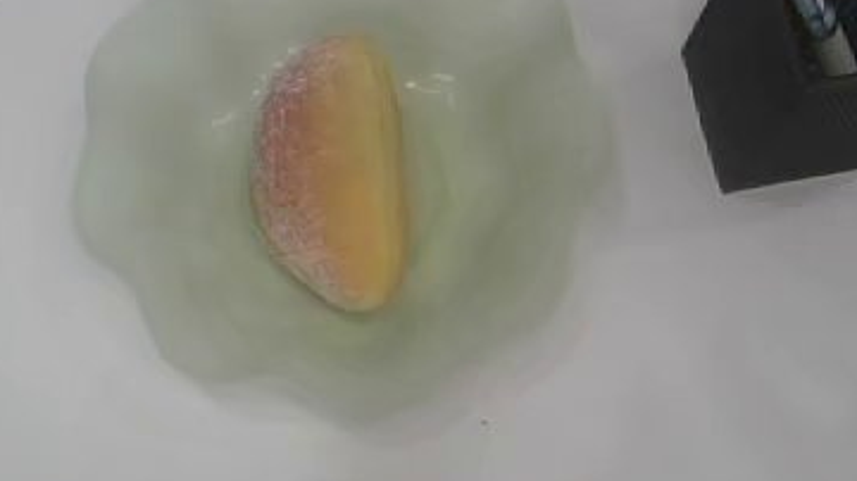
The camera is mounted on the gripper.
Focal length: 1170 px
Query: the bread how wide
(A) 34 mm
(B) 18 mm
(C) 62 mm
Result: C
